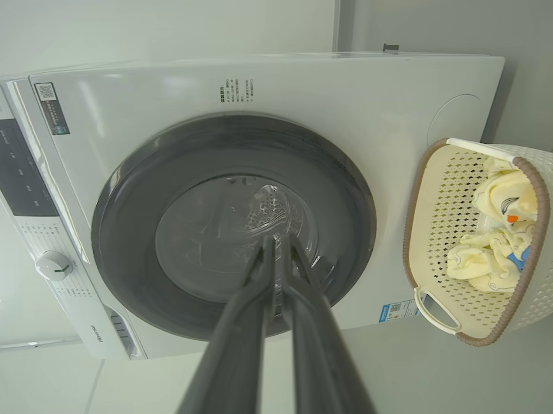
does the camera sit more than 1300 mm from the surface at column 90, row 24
No
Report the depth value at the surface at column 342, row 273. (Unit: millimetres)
549
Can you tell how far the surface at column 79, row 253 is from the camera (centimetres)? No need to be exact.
48
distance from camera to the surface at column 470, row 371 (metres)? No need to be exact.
0.60
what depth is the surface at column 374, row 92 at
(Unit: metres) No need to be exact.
0.42
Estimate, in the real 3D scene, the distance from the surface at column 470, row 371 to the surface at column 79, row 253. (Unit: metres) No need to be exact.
0.81
